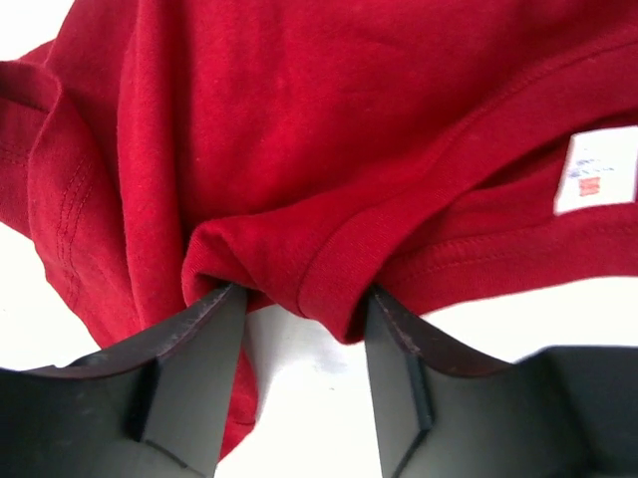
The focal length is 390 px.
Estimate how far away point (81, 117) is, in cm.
15.7
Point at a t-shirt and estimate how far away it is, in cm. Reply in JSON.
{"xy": [304, 153], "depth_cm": 14.2}
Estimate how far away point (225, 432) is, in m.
0.182
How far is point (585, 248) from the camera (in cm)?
13.4
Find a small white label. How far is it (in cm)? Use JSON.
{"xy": [599, 173], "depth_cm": 12.8}
